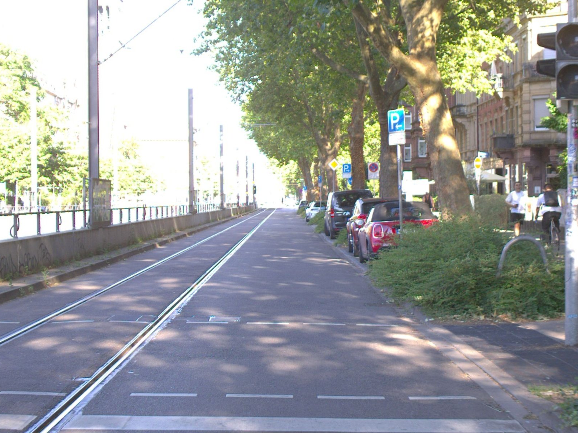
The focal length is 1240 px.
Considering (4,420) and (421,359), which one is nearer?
(4,420)

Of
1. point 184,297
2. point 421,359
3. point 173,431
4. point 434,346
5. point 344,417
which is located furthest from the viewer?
point 184,297

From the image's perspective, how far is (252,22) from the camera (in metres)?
45.5

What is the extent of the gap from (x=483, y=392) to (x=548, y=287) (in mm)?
6040

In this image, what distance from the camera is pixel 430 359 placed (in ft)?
37.1

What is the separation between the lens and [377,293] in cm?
1993

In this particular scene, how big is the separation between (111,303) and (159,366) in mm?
6397

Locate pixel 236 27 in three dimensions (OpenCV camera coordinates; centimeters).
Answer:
(-210, -748, 4921)

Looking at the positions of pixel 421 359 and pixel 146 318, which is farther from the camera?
pixel 146 318

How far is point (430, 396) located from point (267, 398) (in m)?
1.23

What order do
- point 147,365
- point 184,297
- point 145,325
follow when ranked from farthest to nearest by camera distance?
point 184,297 > point 145,325 > point 147,365

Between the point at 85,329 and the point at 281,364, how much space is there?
10.8 feet

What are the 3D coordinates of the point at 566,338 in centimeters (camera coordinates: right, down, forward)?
(281, 123, 1254)

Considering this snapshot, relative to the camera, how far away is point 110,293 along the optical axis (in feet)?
63.1

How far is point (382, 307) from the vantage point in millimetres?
17249

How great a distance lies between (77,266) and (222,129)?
1532 inches

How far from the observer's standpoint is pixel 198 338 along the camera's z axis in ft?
41.3

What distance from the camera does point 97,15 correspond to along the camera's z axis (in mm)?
30545

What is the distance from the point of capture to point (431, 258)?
17.4 m

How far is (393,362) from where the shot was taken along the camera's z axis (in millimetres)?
10973

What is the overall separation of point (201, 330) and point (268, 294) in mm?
5769

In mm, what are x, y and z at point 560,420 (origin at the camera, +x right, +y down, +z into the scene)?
(1717, 1286, 7856)

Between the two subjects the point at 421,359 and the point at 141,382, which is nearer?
the point at 141,382
